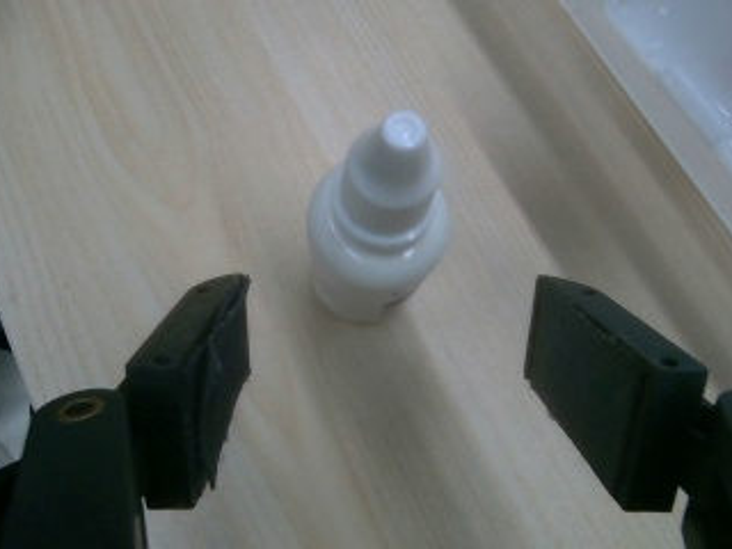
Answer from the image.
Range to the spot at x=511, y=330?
15.4 cm.
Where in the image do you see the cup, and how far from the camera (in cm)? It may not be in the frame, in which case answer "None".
None
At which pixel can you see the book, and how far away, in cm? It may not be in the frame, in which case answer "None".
None
